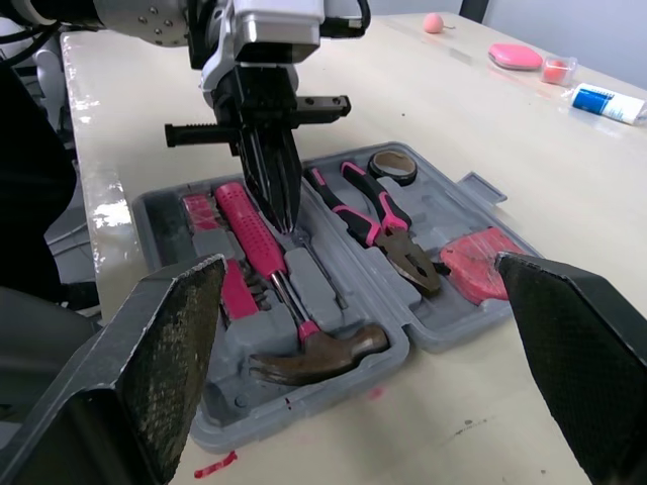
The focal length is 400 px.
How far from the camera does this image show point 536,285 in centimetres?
8.3

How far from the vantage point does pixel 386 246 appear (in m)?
0.271

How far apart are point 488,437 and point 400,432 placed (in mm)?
48

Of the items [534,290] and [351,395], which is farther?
[351,395]

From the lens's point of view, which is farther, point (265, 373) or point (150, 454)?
point (265, 373)

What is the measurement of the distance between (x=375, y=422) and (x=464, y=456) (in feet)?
0.155

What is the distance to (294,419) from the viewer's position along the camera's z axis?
0.185 m

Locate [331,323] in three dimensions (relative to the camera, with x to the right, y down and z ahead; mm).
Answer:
(5, 47, 223)

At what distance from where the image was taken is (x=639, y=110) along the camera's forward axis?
487 mm

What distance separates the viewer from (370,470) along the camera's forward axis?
0.189 m

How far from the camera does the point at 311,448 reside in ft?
0.615

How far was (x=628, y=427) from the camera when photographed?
0.197ft

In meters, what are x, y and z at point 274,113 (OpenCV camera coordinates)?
(-0.029, -0.078, 0.242)

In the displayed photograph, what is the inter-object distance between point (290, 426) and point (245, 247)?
0.119 meters

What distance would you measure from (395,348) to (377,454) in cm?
5.3

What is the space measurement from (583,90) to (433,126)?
240 mm

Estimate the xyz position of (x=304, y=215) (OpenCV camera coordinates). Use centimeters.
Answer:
(-1.2, -1.8, 29.1)

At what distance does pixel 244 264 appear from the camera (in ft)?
0.847

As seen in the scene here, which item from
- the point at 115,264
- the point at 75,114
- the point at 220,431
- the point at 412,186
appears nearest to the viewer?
the point at 220,431

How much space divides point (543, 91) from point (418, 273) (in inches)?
19.45

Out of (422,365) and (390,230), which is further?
(390,230)

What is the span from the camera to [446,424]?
0.681 feet

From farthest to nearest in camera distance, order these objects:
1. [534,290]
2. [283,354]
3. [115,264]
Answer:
[115,264] → [283,354] → [534,290]
